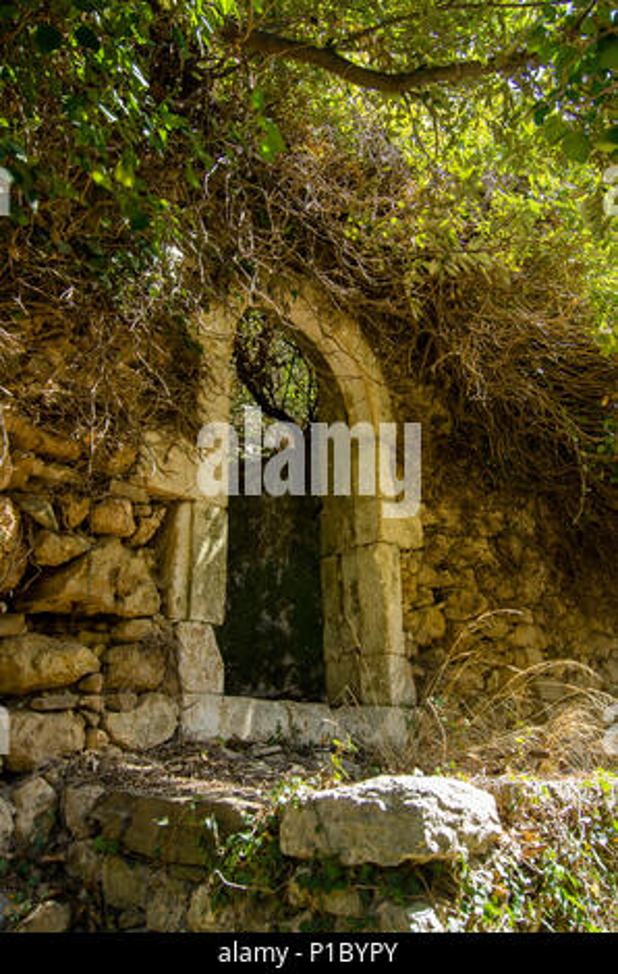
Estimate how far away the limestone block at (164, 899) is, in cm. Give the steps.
Opposite edges: (163, 873), (163, 931)
Actual size ≈ 16.3 cm
Size in pixels = 931 - 873 = 58 px
Focal length ≈ 750 px
Depth = focal length * actual size / size in pixels = 750 * 16.3 / 58 = 210.8 cm
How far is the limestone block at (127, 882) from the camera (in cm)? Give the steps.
Opposite edges: (120, 857), (120, 909)
Actual size ≈ 15.4 cm
Size in pixels = 909 - 857 = 52 px
Depth = focal length * actual size / size in pixels = 750 * 15.4 / 52 = 222.1 cm
